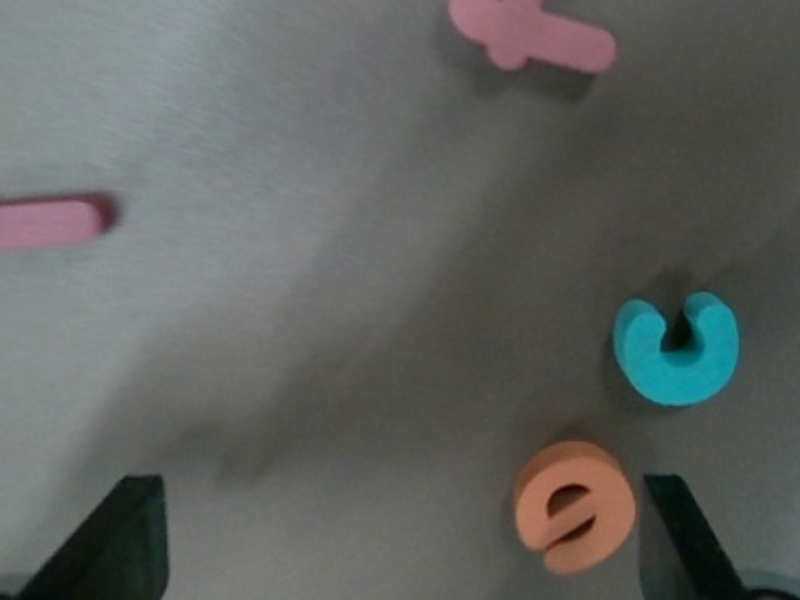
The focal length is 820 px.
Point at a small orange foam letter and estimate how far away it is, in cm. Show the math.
Location: (573, 497)
Endpoints: (530, 462), (616, 548)
Apparent size = √((616 − 530)² + (548 − 462)²) = 122 px
Real size ≈ 2.7 cm
Distance from the camera = focal length × real size ÷ apparent size = 820 × 2.7 ÷ 122 = 18.1 cm
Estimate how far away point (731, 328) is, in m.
0.17
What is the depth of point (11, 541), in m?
0.17
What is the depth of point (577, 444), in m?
0.17
